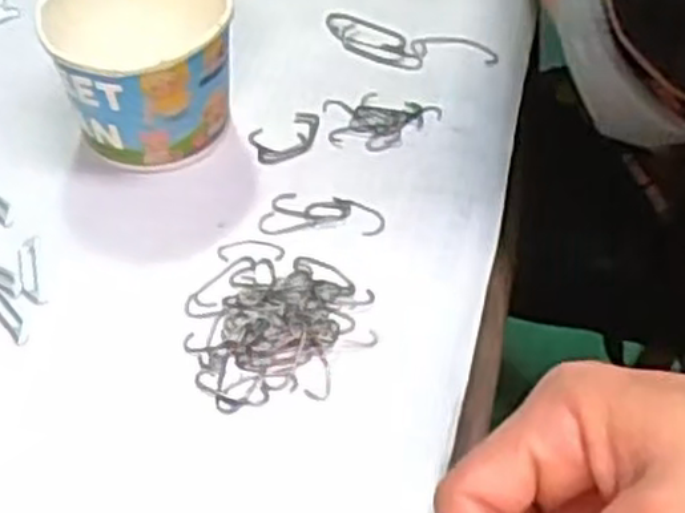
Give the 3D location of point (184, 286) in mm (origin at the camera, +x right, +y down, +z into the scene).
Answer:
(-73, 14, 445)

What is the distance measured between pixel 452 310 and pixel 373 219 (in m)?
0.064

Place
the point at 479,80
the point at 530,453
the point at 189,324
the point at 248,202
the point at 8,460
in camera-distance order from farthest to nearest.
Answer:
the point at 479,80, the point at 248,202, the point at 189,324, the point at 8,460, the point at 530,453

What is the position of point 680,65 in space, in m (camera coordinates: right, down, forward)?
(0.129, -0.073, 0.388)

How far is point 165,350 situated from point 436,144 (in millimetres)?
178

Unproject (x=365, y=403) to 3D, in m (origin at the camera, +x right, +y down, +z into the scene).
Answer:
(0.009, 0.061, 0.407)

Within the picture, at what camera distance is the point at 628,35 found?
400 mm

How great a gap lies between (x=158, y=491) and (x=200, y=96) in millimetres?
191

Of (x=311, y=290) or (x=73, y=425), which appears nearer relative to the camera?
(x=73, y=425)

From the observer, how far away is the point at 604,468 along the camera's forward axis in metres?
0.234

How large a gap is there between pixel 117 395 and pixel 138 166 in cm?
13.3

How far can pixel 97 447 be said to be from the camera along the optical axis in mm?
391

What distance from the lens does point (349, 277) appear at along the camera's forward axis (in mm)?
447

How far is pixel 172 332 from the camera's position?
429 mm

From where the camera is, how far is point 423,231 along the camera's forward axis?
0.465 meters

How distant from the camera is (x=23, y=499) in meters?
0.376

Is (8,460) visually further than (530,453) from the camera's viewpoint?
Yes

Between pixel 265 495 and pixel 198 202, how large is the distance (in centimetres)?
16.1

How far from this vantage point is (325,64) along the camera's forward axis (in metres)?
0.548

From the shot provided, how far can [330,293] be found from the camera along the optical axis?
438 millimetres

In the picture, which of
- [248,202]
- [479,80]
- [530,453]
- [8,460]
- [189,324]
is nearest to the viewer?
[530,453]

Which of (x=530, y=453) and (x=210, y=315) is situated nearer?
(x=530, y=453)

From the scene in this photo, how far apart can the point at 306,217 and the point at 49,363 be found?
0.140m
